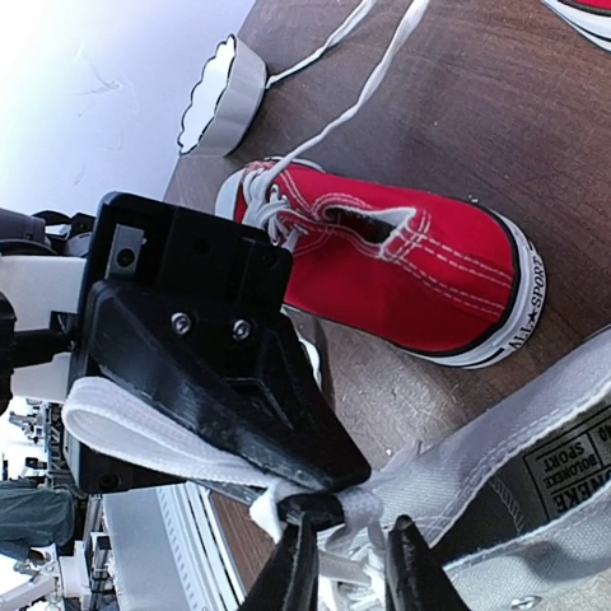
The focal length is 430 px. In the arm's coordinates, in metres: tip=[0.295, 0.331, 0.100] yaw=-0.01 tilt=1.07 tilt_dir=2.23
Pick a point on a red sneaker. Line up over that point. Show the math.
Red sneaker: at (429, 273)
Going straight down, the gripper lands at: (350, 534)
Error right in the picture ≈ 0.013 m
Error up in the picture ≈ 0.067 m
Picture right, in the arm's axes = (cos(yaw), sin(yaw)) = (cos(-0.01), sin(-0.01)) = (1.000, -0.010)
Picture up, in the arm's axes = (-sin(yaw), cos(yaw)) = (0.010, 1.000)
Move = error right * picture right + error up * picture up = 0.013 * (1.000, -0.010) + 0.067 * (0.010, 1.000) = (0.014, 0.067) m
New position = tip + move = (0.295, 0.331) + (0.014, 0.067) = (0.309, 0.398) m
Length of the move = sqrt(0.014^2 + 0.067^2) = 0.068 m
Lined up to begin with (within 0.02 m)? 0.068 >= 0.02, so no
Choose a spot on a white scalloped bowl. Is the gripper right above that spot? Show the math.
White scalloped bowl: at (228, 94)
Going straight down, the gripper lands at: (350, 534)
Error right in the picture ≈ -0.194 m
Error up in the picture ≈ 0.324 m
Picture right, in the arm's axes = (cos(yaw), sin(yaw)) = (cos(-0.01), sin(-0.01)) = (1.000, -0.010)
Picture up, in the arm's axes = (-sin(yaw), cos(yaw)) = (0.010, 1.000)
Move = error right * picture right + error up * picture up = -0.194 * (1.000, -0.010) + 0.324 * (0.010, 1.000) = (-0.191, 0.326) m
New position = tip + move = (0.295, 0.331) + (-0.191, 0.326) = (0.104, 0.657) m
Length of the move = sqrt((-0.191)^2 + 0.326^2) = 0.378 m
Lined up (within 0.02 m)? 0.378 >= 0.02, so no
